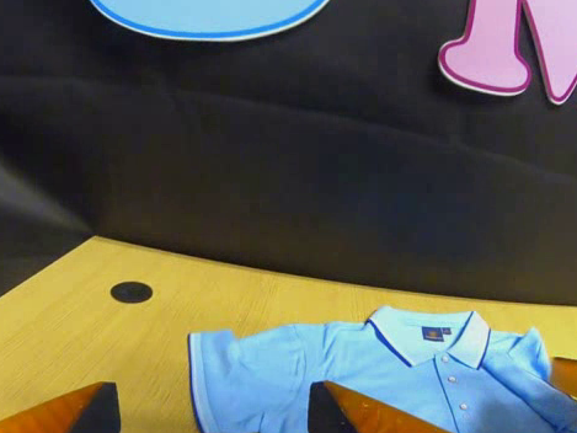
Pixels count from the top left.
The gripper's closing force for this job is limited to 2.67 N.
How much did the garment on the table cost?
The photo can't tell me its price.

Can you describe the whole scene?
A light-coloured wooden table holds a light blue short-sleeved shirt with a buttoned front and a collar. Behind it hangs a black backdrop with parts of blue and pink cut-out shapes at the top. Orange and black gripper fingers reach in from the bottom of the view.

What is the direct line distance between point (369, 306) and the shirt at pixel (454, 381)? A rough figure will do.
17 centimeters.

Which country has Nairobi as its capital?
Kenya

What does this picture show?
A light blue polo shirt lies on a wooden table in front of a black backdrop, with the gripper's orange and black fingers at the bottom edge.

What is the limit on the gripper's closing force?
The closing force is limited to 2.67 N.

